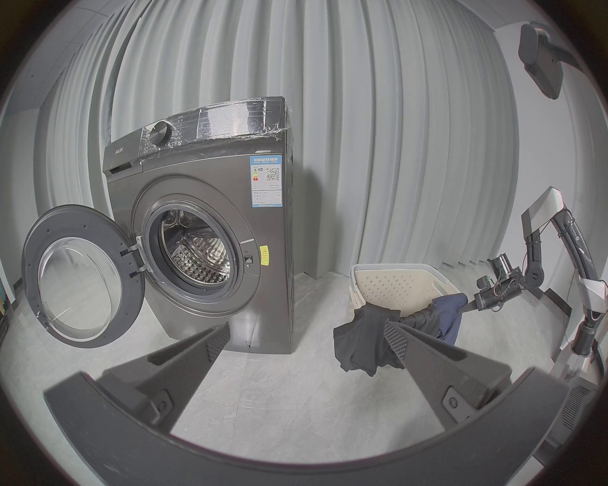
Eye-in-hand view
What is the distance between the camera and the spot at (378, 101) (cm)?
70.5 cm
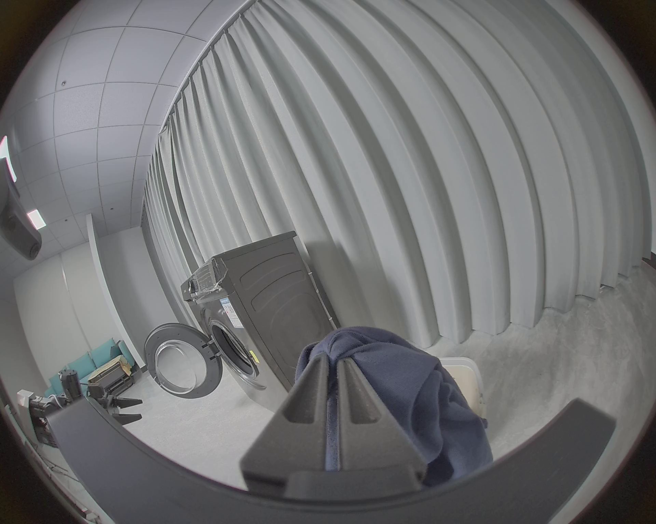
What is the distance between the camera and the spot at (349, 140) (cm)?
68.9 cm
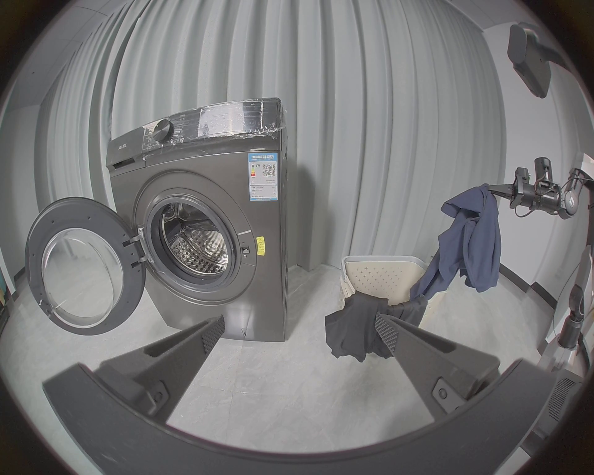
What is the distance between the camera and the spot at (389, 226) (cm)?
103.9 cm
